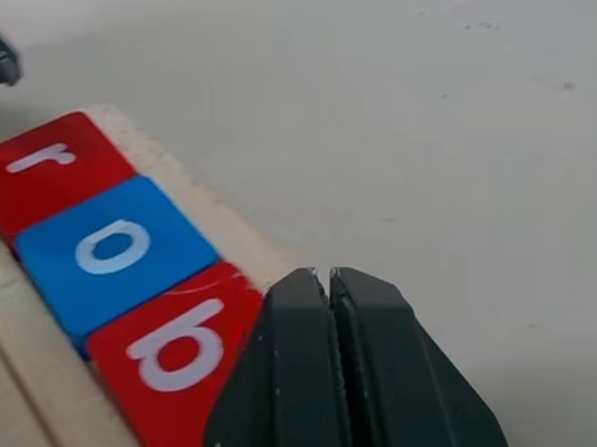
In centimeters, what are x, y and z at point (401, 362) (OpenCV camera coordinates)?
(1.2, 1.6, 7.0)

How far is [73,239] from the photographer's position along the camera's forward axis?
0.116 m

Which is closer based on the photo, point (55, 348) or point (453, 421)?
point (453, 421)

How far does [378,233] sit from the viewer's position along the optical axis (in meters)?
0.128

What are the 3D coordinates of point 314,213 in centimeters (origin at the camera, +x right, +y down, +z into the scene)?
(0.3, -0.2, 13.3)

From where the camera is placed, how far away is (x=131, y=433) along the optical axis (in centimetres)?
9.5

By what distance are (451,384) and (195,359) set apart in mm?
43

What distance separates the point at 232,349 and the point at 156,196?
41mm

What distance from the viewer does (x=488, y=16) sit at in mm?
186

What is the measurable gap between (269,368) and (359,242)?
0.060m

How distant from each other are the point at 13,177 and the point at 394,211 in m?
0.081

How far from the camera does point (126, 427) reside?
0.314 feet

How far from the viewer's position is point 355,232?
0.424 feet

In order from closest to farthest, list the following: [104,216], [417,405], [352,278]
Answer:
[417,405], [352,278], [104,216]

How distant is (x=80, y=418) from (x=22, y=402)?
0.011m

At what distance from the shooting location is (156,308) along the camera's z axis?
10.4 centimetres

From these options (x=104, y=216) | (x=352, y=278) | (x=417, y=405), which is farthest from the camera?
(x=104, y=216)

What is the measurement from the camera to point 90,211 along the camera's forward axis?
0.120 meters

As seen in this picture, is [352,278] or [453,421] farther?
[352,278]

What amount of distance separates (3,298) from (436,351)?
83mm

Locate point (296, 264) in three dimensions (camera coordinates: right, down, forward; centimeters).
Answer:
(-0.1, 0.8, 12.4)

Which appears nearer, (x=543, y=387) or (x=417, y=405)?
(x=417, y=405)

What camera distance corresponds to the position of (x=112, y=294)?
0.349ft
